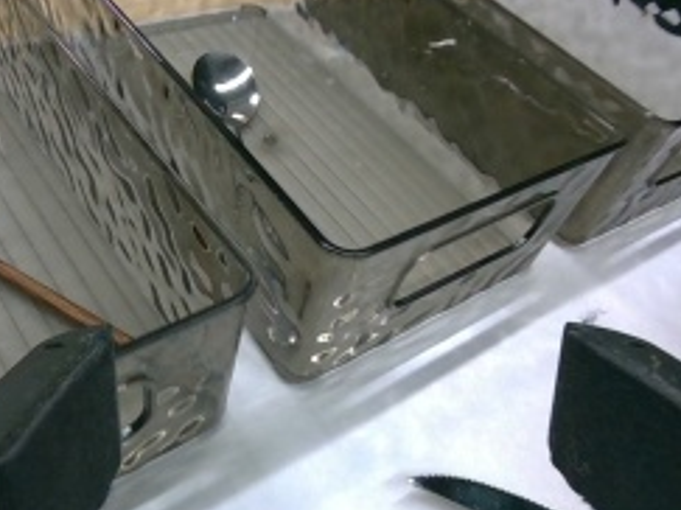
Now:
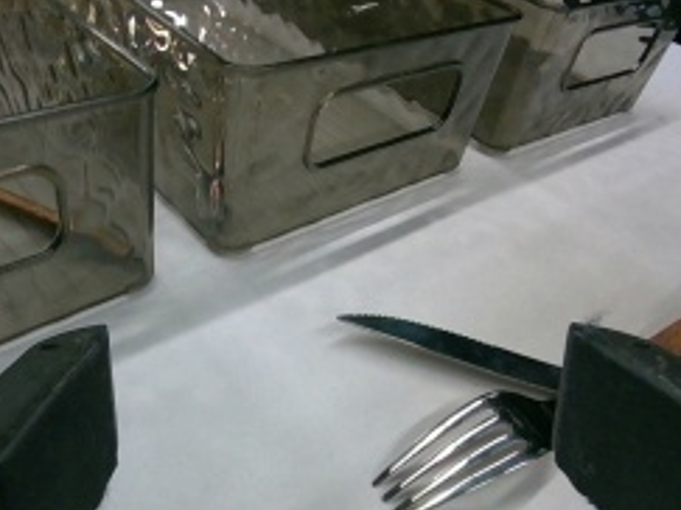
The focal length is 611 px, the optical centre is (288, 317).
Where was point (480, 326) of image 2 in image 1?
[546, 479]
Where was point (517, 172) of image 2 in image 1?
[589, 269]
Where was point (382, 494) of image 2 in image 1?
out of view
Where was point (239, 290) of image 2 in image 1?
[308, 428]
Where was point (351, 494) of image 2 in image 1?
out of view
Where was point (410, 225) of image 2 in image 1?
[479, 343]
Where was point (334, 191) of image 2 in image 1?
[409, 316]
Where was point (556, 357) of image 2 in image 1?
out of view
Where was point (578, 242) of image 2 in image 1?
hidden
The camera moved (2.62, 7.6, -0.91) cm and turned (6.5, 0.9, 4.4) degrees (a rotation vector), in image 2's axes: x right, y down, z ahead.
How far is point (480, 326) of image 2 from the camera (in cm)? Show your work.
Same point in image 1: (546, 479)
Lens distortion: small
With the camera's turn undone = (546, 479) rotated by (-6.5, -0.9, -4.4) degrees = (558, 533)
Parallax in y = 533 - 326 = 207 px
Pixels from centre = 533 - 317 = 216 px
Depth = (focal length * move down - pixels from centre * move ahead) / parallax = (611 * 7.6 - 216 * (-0.91)) / 207 = (4643.6 - (-196.56)) / 207 = 4840.16 / 207 = 23.4 cm
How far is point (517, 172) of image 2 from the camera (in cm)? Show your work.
Same point in image 1: (589, 269)
Lens distortion: small
With the camera's turn undone = (589, 269) rotated by (-6.5, -0.9, -4.4) degrees = (574, 316)
Parallax in y = 316 - 172 = 144 px
Pixels from centre = 316 - 317 = -1 px
Depth = (focal length * move down - pixels from centre * move ahead) / parallax = (611 * 7.6 - (-1) * (-0.91)) / 144 = (4643.6 - 0.91) / 144 = 4642.69 / 144 = 32.2 cm
